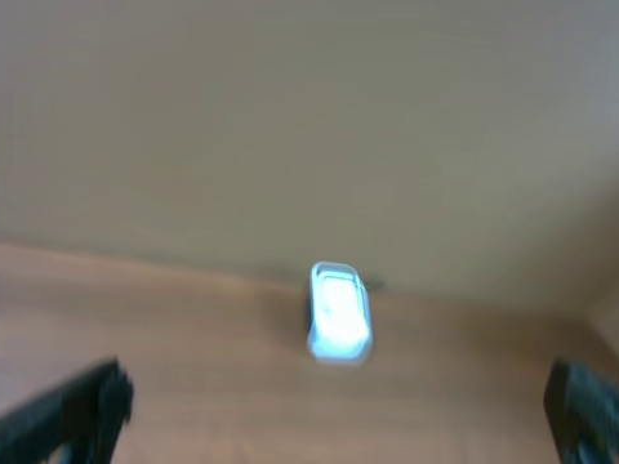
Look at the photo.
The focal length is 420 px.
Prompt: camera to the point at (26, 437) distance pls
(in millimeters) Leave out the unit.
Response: 69

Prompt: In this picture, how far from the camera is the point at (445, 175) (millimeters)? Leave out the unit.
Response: 713

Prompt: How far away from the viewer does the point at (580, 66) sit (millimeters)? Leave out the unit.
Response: 621

